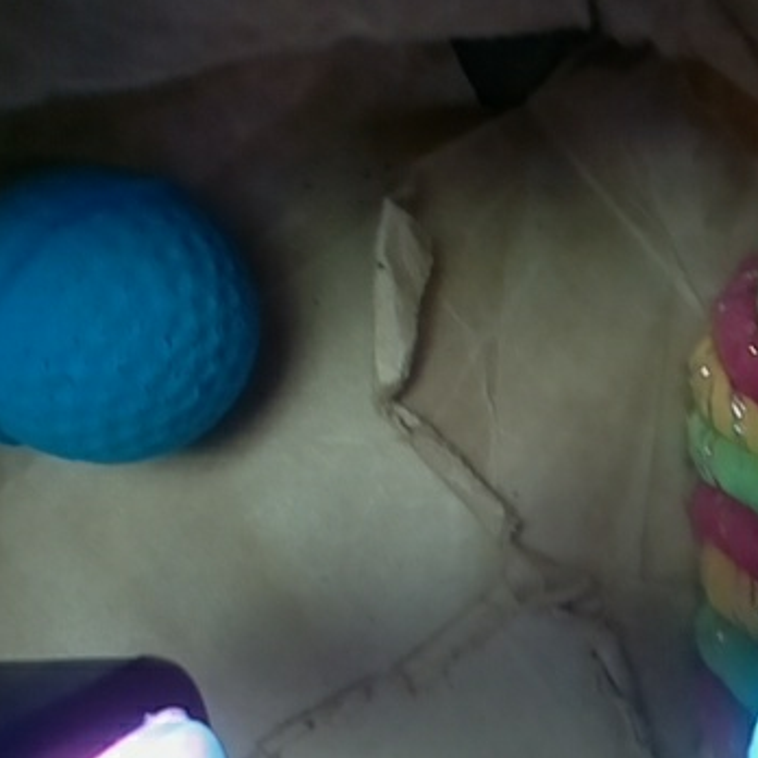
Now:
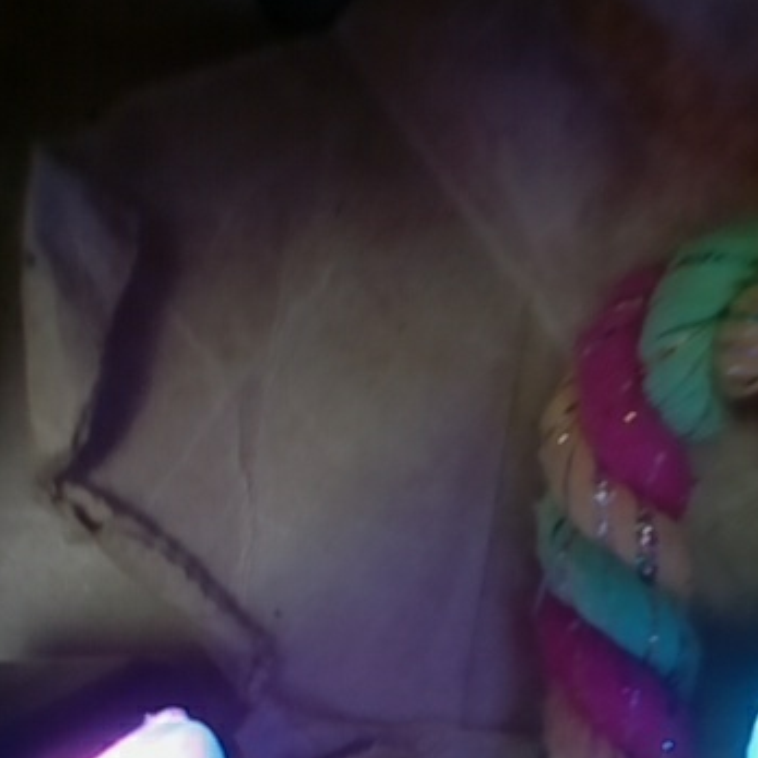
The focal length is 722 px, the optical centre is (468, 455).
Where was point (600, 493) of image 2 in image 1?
[734, 406]
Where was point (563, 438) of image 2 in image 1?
[705, 372]
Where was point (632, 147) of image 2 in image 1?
[743, 169]
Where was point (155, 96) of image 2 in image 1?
[420, 159]
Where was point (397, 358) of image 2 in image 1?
[585, 323]
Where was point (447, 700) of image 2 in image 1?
[630, 557]
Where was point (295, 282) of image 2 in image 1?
[516, 275]
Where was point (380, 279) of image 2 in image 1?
[571, 271]
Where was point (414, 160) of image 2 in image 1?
[590, 188]
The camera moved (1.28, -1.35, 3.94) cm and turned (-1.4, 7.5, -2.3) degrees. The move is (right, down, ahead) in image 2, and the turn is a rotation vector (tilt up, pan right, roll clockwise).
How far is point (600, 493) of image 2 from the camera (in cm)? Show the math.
In image 1: (734, 406)
Lens distortion: small
With the camera's turn undone = (734, 406) rotated by (1.4, -7.5, 2.3) degrees = (633, 399)
Shift in y = 399 − 493 = -94 px
Pixels from centre = 399 − 455 = -56 px
Depth = (focal length × move down − pixels from centre × move ahead) ÷ shift = (722 × (-1.35) − (-56) × 3.94) ÷ (-94) = (-974.7 − (-220.64)) ÷ (-94) = -754.06 ÷ (-94) = 8.0 cm
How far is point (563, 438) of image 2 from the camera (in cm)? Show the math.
In image 1: (705, 372)
Lens distortion: small
With the camera's turn undone = (705, 372) rotated by (1.4, -7.5, 2.3) degrees = (608, 365)
Shift in y = 365 − 438 = -73 px
Pixels from centre = 365 − 455 = -90 px
Depth = (focal length × move down − pixels from centre × move ahead) ÷ shift = (722 × (-1.35) − (-90) × 3.94) ÷ (-73) = (-974.7 − (-354.6)) ÷ (-73) = -620.1 ÷ (-73) = 8.5 cm
